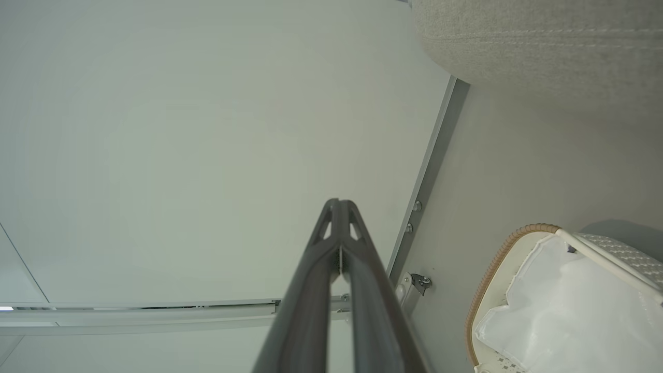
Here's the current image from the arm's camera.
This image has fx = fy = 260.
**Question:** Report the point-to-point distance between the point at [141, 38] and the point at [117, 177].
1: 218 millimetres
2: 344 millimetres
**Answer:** 2

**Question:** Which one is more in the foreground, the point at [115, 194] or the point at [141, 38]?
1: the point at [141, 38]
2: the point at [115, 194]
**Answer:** 1

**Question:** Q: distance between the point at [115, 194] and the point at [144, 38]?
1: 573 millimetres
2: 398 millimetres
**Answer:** 2

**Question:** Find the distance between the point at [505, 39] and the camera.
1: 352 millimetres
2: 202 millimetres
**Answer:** 2

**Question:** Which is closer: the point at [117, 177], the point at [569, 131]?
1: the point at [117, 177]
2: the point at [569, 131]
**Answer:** 2

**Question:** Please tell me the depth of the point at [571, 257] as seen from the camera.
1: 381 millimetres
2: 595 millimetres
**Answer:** 1

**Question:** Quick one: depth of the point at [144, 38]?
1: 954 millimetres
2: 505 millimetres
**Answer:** 2

